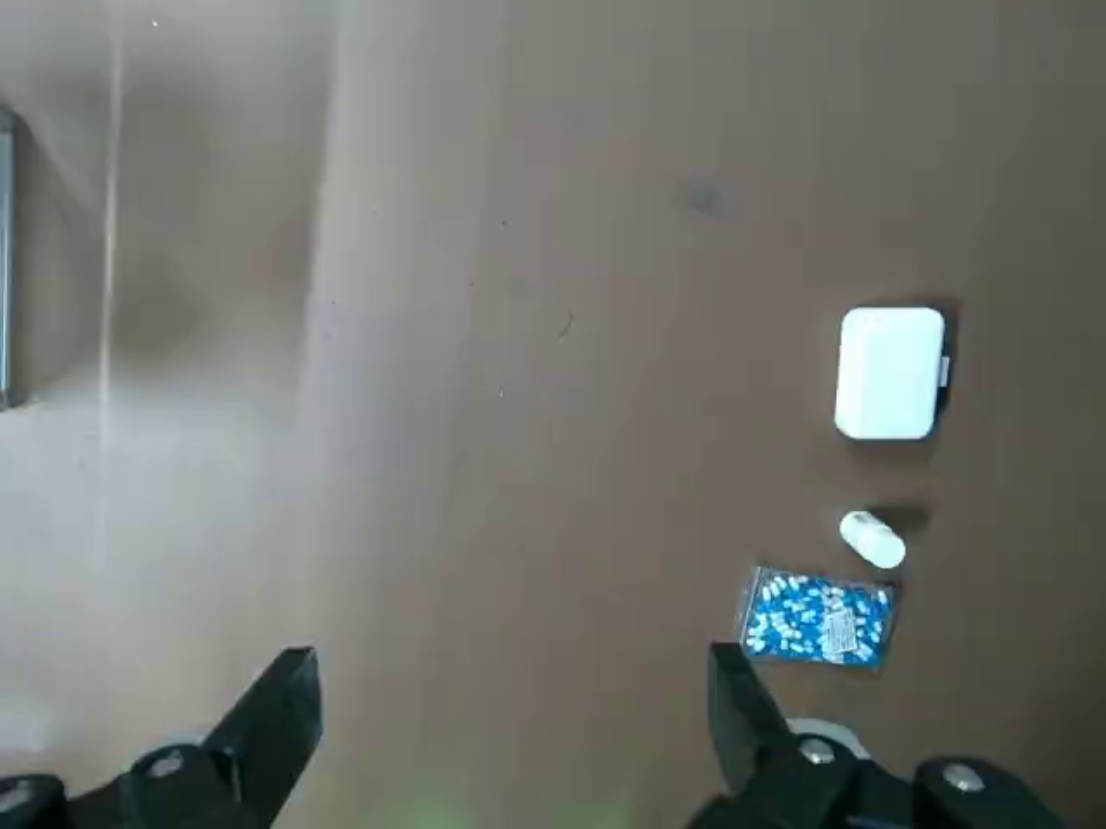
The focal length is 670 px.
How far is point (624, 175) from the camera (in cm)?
53.4
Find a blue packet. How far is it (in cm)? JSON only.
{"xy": [800, 617], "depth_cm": 61.1}
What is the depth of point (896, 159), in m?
0.536
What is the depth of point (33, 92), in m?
0.512
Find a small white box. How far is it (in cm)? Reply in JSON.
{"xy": [892, 367], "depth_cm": 53.6}
